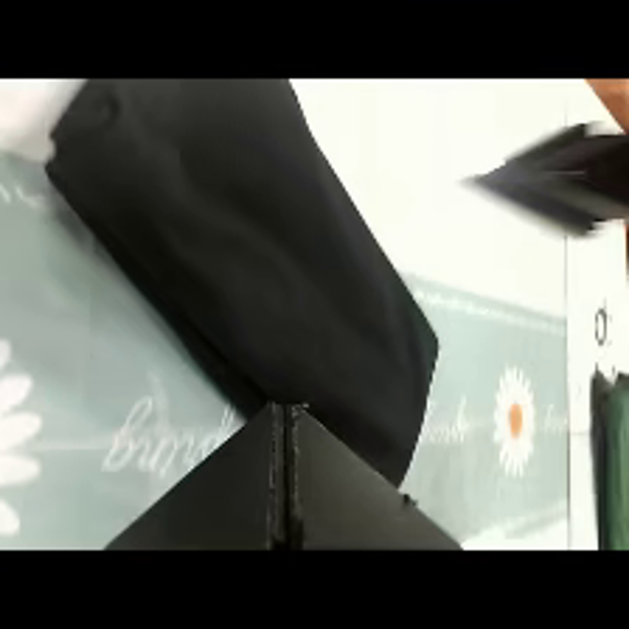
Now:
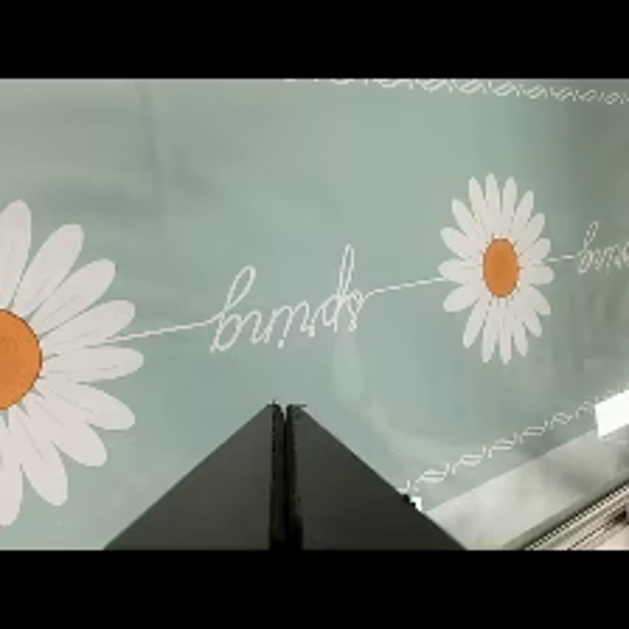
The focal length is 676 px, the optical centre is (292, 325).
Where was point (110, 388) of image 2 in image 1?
[4, 496]
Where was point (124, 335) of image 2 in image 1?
[28, 447]
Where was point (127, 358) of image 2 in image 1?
[26, 469]
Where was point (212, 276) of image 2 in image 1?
[115, 404]
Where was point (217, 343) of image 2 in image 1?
[108, 463]
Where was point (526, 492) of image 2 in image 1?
out of view
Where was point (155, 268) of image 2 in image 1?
[68, 390]
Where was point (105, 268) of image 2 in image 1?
[24, 383]
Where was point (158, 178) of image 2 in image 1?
[86, 312]
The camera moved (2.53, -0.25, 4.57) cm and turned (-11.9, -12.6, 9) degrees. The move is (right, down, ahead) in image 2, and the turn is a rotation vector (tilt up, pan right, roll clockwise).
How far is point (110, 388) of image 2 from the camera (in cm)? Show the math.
Match in image 1: (4, 496)
Lens distortion: small
With the camera's turn undone = (4, 496) rotated by (11.9, 12.6, -9) degrees = (190, 374)
Parallax in x = 190 - 110 = 80 px
Pixels from centre = 190 - 292 = -102 px
Depth = (focal length · move right - pixels from centre · move ahead) / parallax = (676 · 2.53 - (-102) · 4.57) / 80 = (1710.28 - (-466.14)) / 80 = 2176.42 / 80 = 27.2 cm
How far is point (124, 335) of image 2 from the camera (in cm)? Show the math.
Match in image 1: (28, 447)
Lens distortion: small
With the camera's turn undone = (28, 447) rotated by (11.9, 12.6, -9) degrees = (201, 328)
Parallax in x = 201 - 124 = 77 px
Pixels from centre = 201 - 292 = -91 px
Depth = (focal length · move right - pixels from centre · move ahead) / parallax = (676 · 2.53 - (-91) · 4.57) / 77 = (1710.28 - (-415.87)) / 77 = 2126.15 / 77 = 27.6 cm
